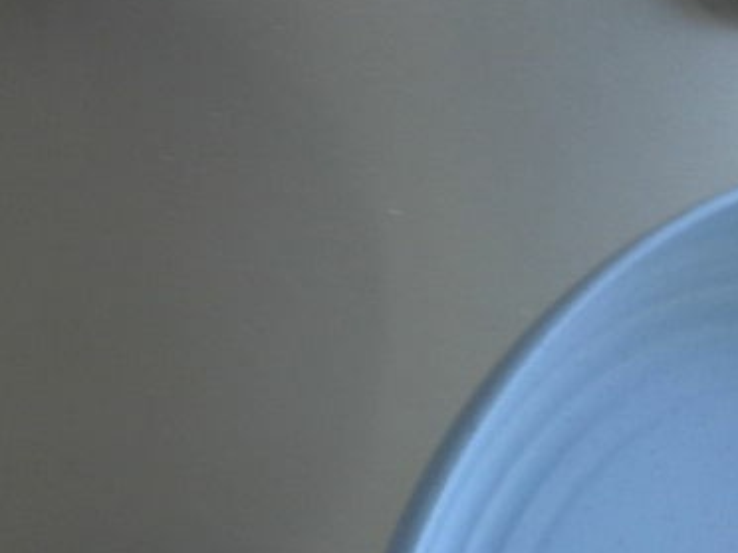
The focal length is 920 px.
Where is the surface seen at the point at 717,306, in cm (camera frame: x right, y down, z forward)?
(7.4, 0.7, 20.7)

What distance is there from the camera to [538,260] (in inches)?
15.81

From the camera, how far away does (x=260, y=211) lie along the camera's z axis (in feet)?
1.147

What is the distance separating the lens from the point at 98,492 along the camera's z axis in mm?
315

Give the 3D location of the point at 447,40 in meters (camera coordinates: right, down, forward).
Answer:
(0.031, -0.096, 0.390)

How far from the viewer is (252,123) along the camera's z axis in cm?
35.1

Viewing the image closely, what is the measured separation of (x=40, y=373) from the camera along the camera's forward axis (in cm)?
31.0

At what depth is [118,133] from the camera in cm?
32.8

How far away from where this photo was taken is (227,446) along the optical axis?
0.337m

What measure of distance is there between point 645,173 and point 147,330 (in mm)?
235

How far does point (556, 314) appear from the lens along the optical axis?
17.8 cm

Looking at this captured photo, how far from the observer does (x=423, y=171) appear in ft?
1.250

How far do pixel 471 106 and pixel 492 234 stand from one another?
54 mm

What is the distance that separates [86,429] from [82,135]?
10.4 cm

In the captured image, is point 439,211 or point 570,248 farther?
point 570,248

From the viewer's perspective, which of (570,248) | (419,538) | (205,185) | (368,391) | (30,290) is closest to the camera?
(419,538)

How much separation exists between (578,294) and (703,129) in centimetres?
29.5

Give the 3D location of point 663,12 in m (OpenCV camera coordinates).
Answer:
(0.131, -0.118, 0.439)

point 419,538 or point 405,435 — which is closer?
point 419,538

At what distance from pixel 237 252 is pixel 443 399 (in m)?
0.104

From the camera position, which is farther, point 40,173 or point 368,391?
point 368,391

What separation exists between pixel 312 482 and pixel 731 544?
0.570 ft

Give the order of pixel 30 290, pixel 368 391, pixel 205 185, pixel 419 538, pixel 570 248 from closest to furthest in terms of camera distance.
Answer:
pixel 419 538
pixel 30 290
pixel 205 185
pixel 368 391
pixel 570 248
